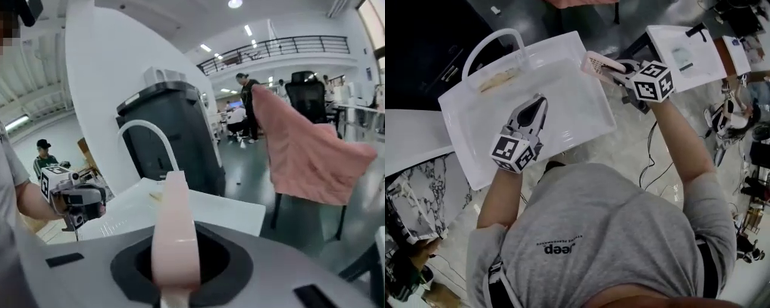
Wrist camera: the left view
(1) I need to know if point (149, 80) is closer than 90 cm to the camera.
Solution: No
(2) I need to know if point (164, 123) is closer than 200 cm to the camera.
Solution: Yes
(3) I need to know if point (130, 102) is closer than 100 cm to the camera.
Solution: Yes
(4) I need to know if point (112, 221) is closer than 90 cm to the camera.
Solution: Yes
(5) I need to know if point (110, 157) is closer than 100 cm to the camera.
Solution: Yes
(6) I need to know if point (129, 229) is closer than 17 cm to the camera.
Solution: No
